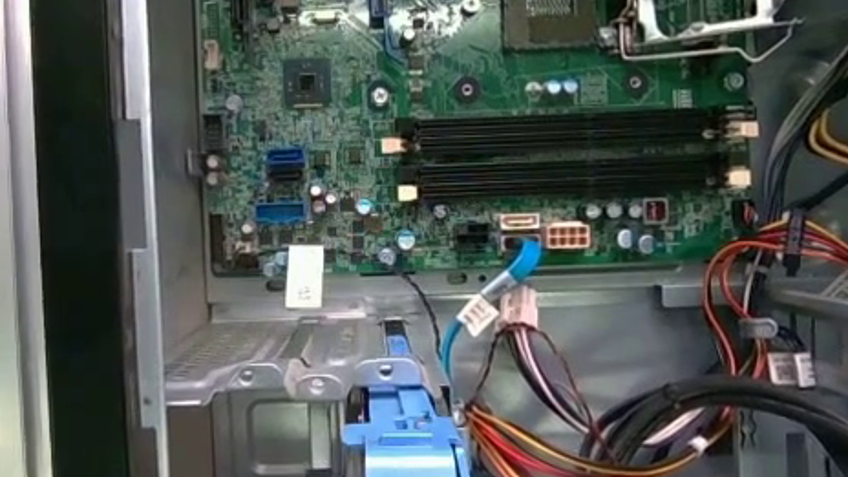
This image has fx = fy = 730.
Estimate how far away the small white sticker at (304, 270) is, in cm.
28.3
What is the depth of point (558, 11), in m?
0.321
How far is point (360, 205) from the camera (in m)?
0.322
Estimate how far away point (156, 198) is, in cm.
17.9
